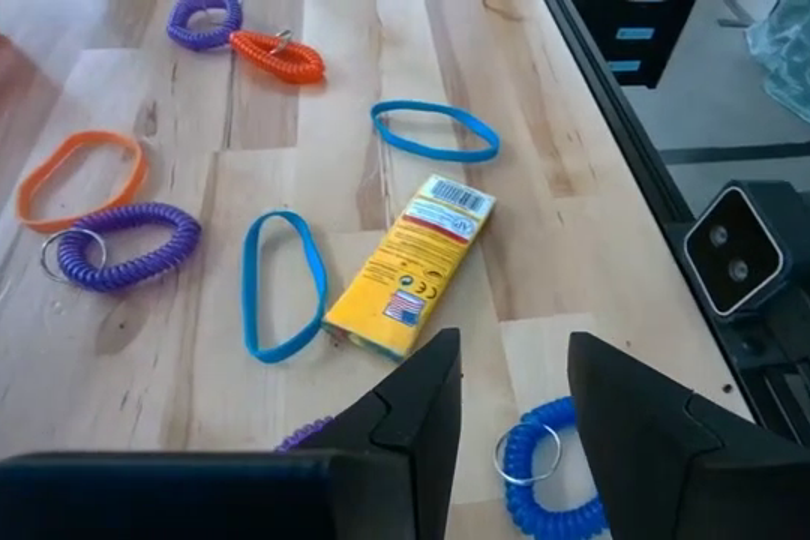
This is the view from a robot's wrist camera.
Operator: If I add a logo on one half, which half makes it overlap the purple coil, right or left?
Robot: Left
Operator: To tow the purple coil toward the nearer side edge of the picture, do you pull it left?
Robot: Yes
